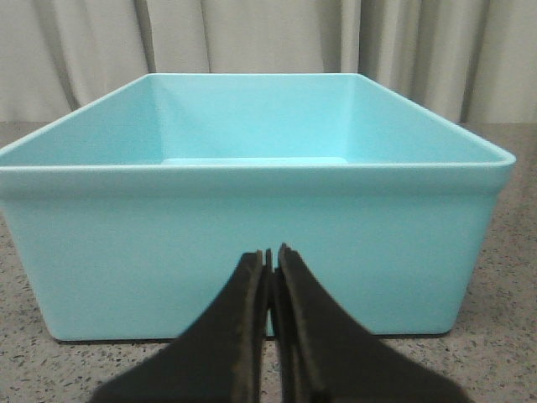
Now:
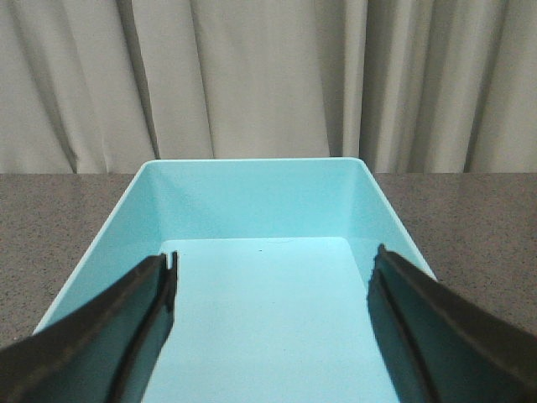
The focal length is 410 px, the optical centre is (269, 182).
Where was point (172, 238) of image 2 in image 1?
[173, 156]
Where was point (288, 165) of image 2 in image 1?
[288, 80]
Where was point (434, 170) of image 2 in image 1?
hidden
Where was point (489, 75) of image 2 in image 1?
[482, 24]
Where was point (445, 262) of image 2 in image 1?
hidden
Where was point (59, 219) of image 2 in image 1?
hidden
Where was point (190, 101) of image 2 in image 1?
[191, 42]
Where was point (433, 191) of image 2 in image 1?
hidden
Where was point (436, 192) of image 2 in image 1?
hidden
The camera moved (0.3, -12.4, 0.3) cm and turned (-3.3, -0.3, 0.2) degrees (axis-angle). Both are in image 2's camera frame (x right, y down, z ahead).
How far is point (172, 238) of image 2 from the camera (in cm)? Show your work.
In image 1: (173, 156)
Lens distortion: small
Corrected for the turn = (173, 156) rotated by (3.3, 0.3, -0.2) degrees = (175, 133)
Disparity in y = 133 − 238 = -105 px
Pixels from centre = 133 − 182 = -49 px
Depth = (focal length × move down − pixels from centre × move ahead) / disparity = (410 × (-12.4) − (-49) × 0.3) / (-105) = (-5084 − (-14.7)) / (-105) = -5069.3 / (-105) = 48.3 cm
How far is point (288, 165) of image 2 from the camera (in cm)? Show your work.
In image 1: (288, 80)
Lens distortion: small
Corrected for the turn = (288, 80) rotated by (3.3, 0.3, -0.2) degrees = (290, 54)
Disparity in y = 54 − 165 = -111 px
Pixels from centre = 54 − 182 = -128 px
Depth = (focal length × move down − pixels from centre × move ahead) / disparity = (410 × (-12.4) − (-128) × 0.3) / (-111) = (-5084 − (-38.4)) / (-111) = -5045.6 / (-111) = 45.5 cm
